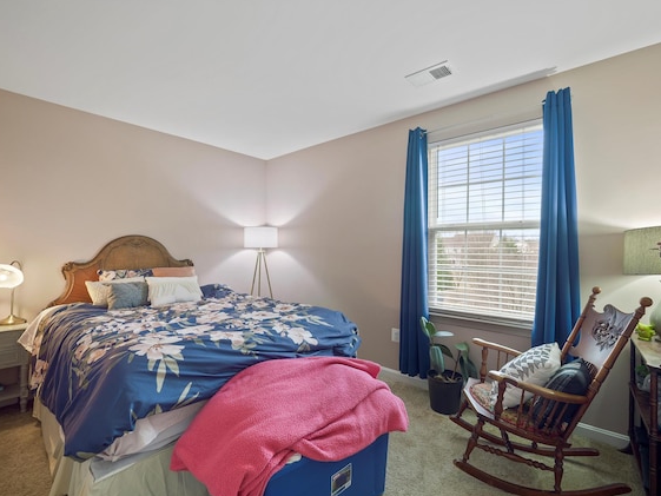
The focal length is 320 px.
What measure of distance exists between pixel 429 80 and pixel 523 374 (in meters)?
2.15

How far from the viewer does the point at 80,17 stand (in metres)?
1.88

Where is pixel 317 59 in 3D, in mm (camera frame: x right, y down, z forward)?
(-90, -1304, 2285)

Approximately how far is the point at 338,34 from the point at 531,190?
183 cm

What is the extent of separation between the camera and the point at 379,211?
343 centimetres

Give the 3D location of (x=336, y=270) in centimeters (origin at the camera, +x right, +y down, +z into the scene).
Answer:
(7, 27, 381)

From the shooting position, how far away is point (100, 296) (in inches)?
110

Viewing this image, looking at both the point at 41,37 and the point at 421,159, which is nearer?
the point at 41,37

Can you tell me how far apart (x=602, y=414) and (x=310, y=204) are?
10.9ft

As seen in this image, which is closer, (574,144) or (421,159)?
(574,144)

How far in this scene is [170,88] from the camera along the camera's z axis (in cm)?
269

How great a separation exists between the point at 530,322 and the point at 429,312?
819 mm

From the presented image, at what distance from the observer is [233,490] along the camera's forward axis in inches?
46.3

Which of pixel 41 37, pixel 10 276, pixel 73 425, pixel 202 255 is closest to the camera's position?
pixel 73 425

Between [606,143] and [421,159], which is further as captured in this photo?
[421,159]

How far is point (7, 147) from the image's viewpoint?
2.71 m

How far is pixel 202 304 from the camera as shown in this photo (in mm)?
2900

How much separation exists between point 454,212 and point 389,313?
1183 millimetres

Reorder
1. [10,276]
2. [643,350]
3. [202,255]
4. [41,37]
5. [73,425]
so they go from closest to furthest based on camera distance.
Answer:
[73,425]
[643,350]
[41,37]
[10,276]
[202,255]

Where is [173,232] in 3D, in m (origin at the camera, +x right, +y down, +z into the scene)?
(-1.80, -0.17, 3.72)

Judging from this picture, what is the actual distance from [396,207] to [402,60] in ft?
4.44

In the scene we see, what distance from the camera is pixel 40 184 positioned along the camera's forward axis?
286 cm

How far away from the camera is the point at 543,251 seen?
92.8 inches
